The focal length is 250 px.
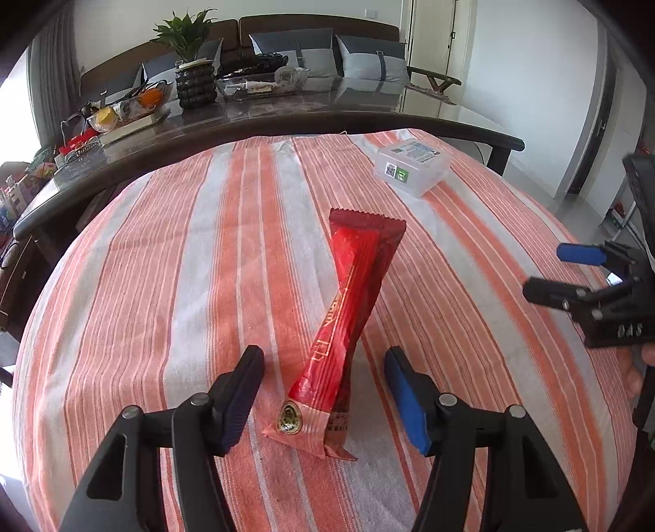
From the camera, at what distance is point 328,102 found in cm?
39.8

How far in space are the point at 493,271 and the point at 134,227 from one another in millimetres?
314

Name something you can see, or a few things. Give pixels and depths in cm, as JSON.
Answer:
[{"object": "red wrapper", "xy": [344, 327], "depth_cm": 9.3}]

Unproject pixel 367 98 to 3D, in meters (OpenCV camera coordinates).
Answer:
(0.099, -0.411, 0.447)

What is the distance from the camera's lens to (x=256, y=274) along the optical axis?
15.4cm

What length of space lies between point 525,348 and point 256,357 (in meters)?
0.166

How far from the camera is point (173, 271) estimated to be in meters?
0.154

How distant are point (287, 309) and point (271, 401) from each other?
52 millimetres

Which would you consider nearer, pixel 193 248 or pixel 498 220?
pixel 193 248

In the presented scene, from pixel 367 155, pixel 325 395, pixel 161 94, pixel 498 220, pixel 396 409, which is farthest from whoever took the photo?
pixel 161 94

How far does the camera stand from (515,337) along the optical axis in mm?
129

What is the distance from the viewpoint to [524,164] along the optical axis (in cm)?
153.7

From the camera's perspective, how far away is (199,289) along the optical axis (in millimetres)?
145

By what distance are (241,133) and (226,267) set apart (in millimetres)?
266

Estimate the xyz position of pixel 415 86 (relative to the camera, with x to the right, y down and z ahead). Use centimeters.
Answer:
(70.6, -150.5, 139.5)

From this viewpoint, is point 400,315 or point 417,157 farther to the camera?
point 417,157

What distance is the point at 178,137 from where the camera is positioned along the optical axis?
0.286 metres

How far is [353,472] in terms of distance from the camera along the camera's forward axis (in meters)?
0.087
